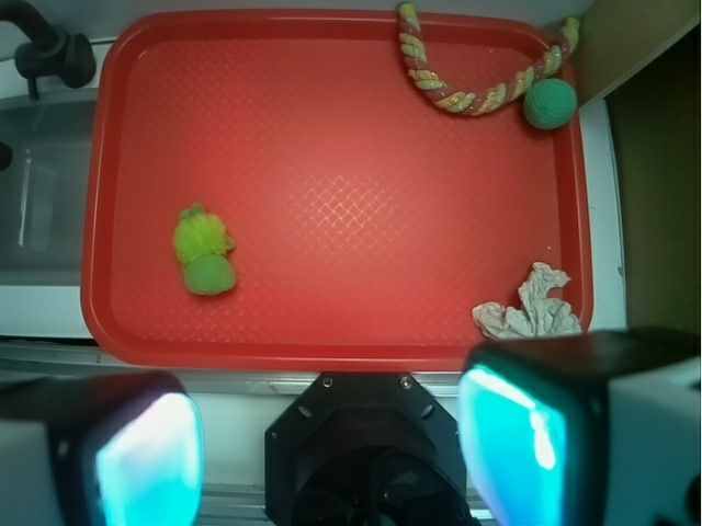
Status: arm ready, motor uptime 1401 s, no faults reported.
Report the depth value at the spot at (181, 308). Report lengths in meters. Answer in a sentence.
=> Its depth is about 0.293 m.
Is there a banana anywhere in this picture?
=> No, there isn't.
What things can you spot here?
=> A red tray, a twisted rope, a green ball, a fuzzy green toy, a crumpled whitish piece, a sink with a black faucet, and gripper fingers.
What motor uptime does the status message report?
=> 1401 s
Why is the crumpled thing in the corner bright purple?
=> It isn't purple; it's whitish.
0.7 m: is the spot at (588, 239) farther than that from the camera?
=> no
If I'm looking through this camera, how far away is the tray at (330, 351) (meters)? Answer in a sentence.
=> That's 0.284 m.
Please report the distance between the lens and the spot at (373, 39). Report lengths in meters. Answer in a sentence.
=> It's roughly 0.316 m from the lens.
